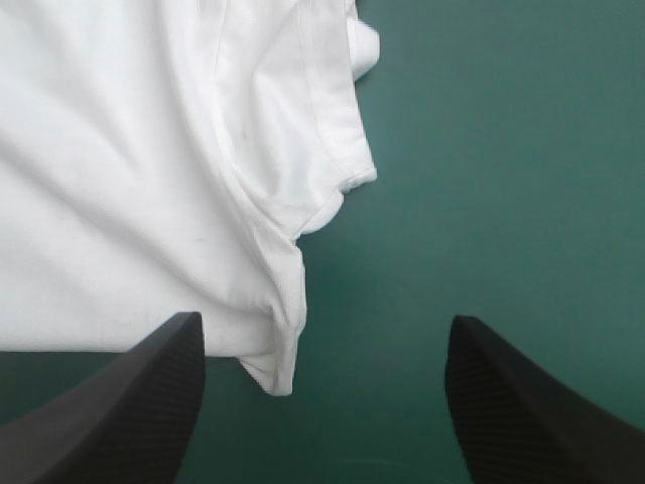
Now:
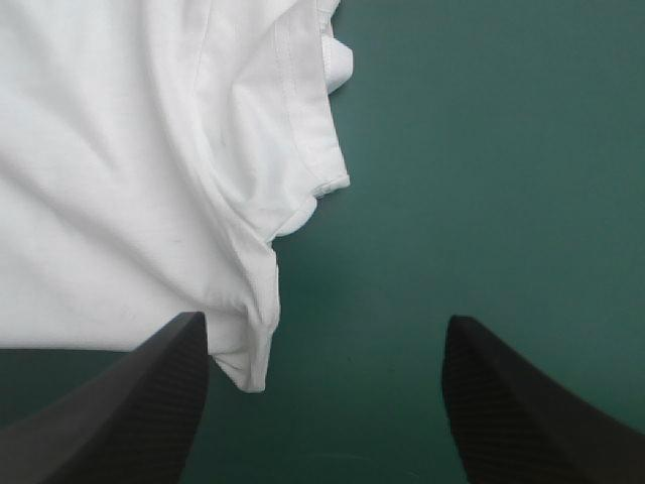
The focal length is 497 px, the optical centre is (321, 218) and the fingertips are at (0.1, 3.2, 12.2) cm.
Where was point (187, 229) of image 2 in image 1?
[210, 227]
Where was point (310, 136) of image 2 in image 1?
[335, 127]
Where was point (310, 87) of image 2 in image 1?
[335, 74]
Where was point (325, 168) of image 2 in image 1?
[352, 161]
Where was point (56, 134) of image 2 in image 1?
[74, 130]
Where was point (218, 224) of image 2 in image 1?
[241, 222]
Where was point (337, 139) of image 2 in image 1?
[363, 130]
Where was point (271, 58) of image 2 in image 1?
[294, 44]
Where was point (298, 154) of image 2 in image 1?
[323, 147]
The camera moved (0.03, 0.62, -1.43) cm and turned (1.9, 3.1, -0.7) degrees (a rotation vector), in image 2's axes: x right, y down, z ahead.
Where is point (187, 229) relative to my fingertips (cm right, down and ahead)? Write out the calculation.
In image 1: (210, 227)
Lens distortion: small
Without the rotation = (210, 227) rotated by (-1.9, -3.1, 0.7) degrees = (181, 242)
Parallax in y = 242 - 229 = 13 px
Pixels from centre = 242 - 218 = 24 px
Depth = (focal length × move down - pixels from centre × move ahead) / parallax = (497 × 0.62 - 24 × (-1.43)) / 13 = (308.14 - (-34.32)) / 13 = 342.46 / 13 = 26.3 cm
Right of the camera = (x - centre x) × depth / focal length = (187 - 321) × 26.3 / 497 = -7.1 cm
Down from the camera = (y - centre y) × depth / focal length = (229 - 218) × 26.3 / 497 = 0.6 cm
Offset = (right, down, depth) - fingertips = (-7.1, 0.6, 26.3) - (0.1, 3.2, 12.2) = (-7.2, -2.6, 14.1) cm
Would the fingertips close on that exact spot? no
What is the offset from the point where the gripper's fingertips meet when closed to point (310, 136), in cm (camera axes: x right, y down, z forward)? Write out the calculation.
In image 1: (335, 127)
Lens distortion: small
Without the rotation = (335, 127) rotated by (-1.9, -3.1, 0.7) degrees = (309, 144)
Parallax in y = 144 - 136 = 8 px, too small to triangulate
Depth by eye ≈ 25.3 cm
Right of the camera = (x - centre x) × depth / focal length = (310 - 321) × 25.3 / 497 = -0.6 cm
Down from the camera = (y - centre y) × depth / focal length = (136 - 218) × 25.3 / 497 = -4.2 cm
Offset = (right, down, depth) - fingertips = (-0.6, -4.2, 25.3) - (0.1, 3.2, 12.2) = (-0.7, -7.4, 13.1) cm
Would the fingertips close on that exact spot? no
